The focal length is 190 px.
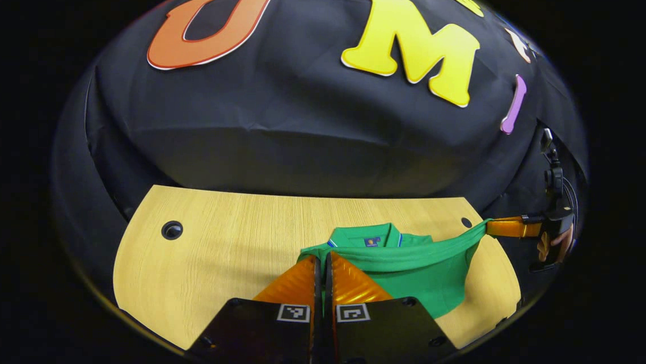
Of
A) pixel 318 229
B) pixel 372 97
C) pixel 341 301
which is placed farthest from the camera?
pixel 318 229

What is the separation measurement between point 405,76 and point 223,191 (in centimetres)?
48.3

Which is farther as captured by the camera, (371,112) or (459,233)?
(459,233)

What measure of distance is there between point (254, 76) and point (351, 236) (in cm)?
38.4

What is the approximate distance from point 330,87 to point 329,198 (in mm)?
286

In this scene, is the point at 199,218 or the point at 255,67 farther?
the point at 199,218

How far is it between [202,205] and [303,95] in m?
0.333

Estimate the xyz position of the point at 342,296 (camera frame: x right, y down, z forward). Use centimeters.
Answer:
(1.0, 7.3, 8.2)

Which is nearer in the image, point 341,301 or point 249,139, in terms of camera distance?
point 341,301

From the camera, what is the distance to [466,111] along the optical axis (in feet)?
1.043

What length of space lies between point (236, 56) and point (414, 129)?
0.380 metres

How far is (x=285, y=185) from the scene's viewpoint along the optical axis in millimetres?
394

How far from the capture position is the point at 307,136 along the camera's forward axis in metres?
0.321

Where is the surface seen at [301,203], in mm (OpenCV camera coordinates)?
(-49, 56, 411)

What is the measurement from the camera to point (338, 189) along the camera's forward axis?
42.5 cm

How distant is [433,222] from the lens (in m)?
0.418

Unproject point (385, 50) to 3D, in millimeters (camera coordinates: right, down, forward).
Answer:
(110, -268, 228)

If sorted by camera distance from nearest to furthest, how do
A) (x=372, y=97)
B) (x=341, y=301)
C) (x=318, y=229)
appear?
(x=341, y=301), (x=372, y=97), (x=318, y=229)

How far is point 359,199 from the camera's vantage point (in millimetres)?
459

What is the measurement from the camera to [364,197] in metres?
0.462

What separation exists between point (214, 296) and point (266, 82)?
1.324 feet

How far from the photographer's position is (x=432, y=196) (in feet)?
1.687

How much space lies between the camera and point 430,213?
45.1 centimetres
